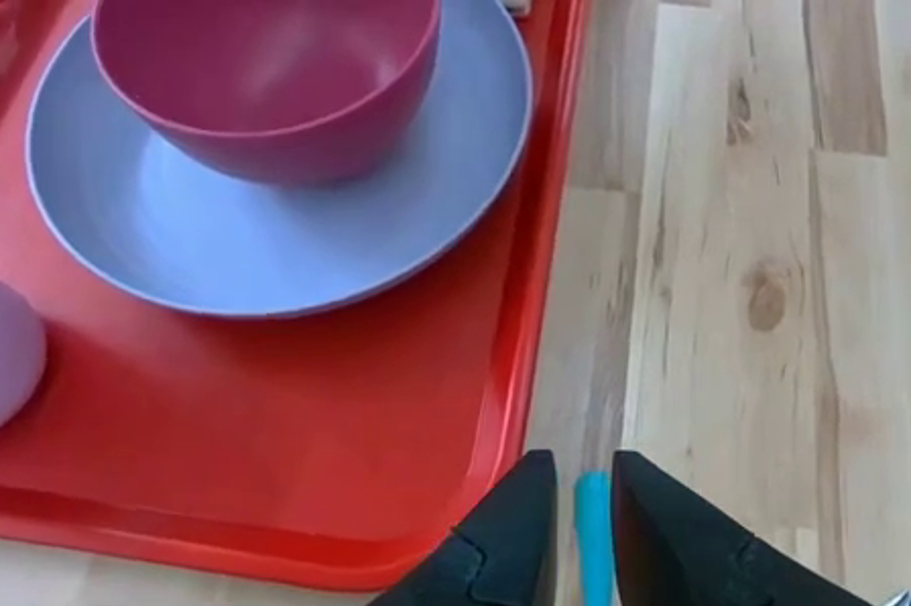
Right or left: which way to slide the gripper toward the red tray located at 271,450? left
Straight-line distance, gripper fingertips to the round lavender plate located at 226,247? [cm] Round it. 29 centimeters
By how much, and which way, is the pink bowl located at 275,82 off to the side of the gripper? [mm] left: 149 millimeters
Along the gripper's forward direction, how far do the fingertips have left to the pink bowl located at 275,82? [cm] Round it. 29 centimeters
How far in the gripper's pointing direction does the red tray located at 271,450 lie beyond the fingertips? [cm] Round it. 17 centimeters
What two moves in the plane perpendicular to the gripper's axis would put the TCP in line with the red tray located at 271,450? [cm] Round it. left: 13 centimeters, then down: 8 centimeters
